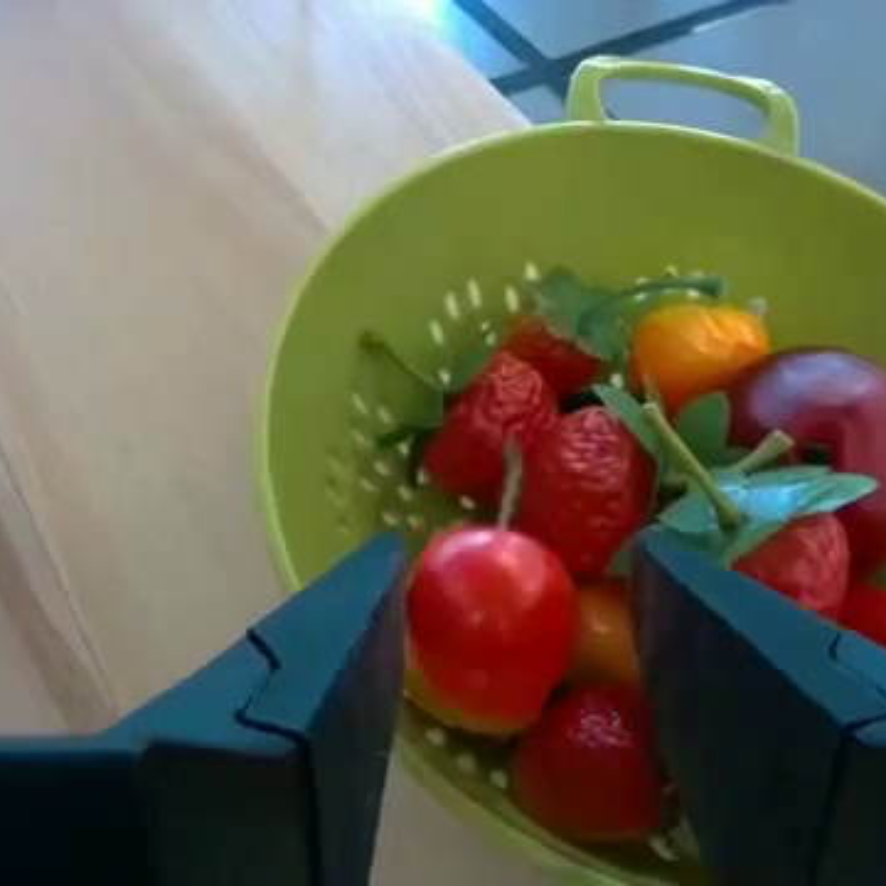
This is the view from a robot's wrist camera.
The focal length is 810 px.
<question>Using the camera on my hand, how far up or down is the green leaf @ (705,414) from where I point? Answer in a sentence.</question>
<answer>To bring the jaws onto the green leaf @ (705,414) vertically in the wrist view, the gripper should travel 0.008 m up.</answer>
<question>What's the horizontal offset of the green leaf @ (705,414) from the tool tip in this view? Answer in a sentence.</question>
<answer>In the left-right direction, the green leaf @ (705,414) is displaced from the claw by 0.035 m to the right.</answer>
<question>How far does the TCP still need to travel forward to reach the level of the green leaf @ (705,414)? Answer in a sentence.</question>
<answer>Moving straight along its axis, the tool tip reaches the level of the green leaf @ (705,414) after 0.044 m.</answer>
